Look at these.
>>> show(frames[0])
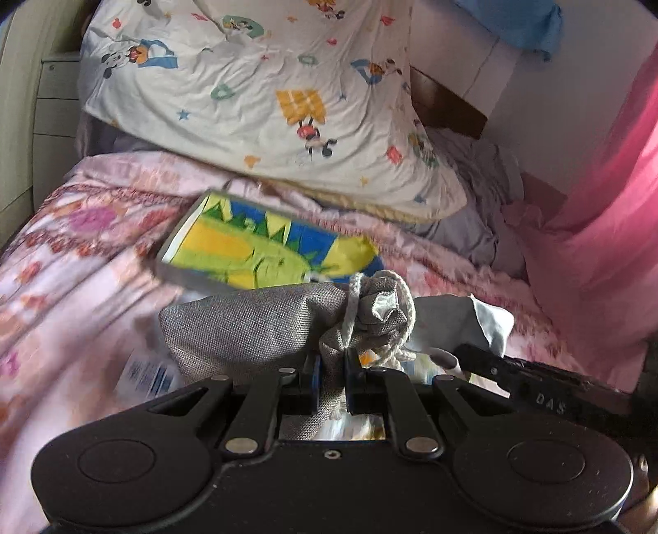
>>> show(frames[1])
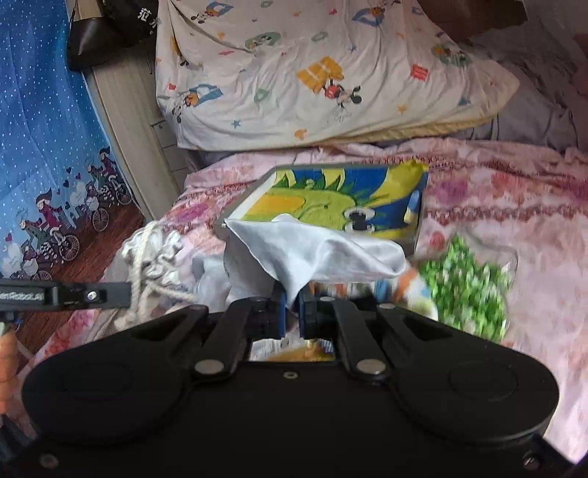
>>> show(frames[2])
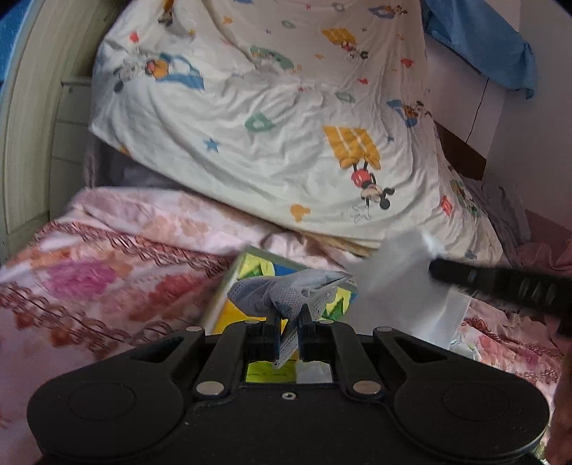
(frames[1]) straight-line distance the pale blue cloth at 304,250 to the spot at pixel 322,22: 91.5 centimeters
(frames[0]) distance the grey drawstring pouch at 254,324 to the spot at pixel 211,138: 53.2 centimeters
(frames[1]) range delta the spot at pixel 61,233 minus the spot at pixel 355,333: 67.7 centimeters
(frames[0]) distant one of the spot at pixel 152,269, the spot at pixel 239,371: the spot at pixel 152,269
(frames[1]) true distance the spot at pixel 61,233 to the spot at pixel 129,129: 61.5 centimeters
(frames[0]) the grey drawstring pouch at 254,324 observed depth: 14.2 centimeters
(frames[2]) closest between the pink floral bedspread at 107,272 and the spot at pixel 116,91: the pink floral bedspread at 107,272
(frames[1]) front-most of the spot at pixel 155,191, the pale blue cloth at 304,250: the pale blue cloth at 304,250
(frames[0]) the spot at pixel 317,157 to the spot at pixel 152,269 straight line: 41.9 centimeters
